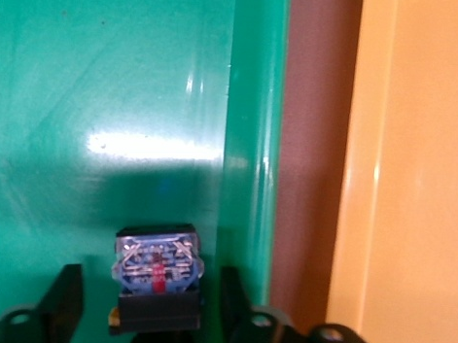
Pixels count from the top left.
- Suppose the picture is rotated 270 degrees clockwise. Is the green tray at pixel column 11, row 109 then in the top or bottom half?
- Bottom
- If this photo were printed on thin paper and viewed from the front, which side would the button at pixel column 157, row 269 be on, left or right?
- Left
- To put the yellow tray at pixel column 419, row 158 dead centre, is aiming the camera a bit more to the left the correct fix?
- No
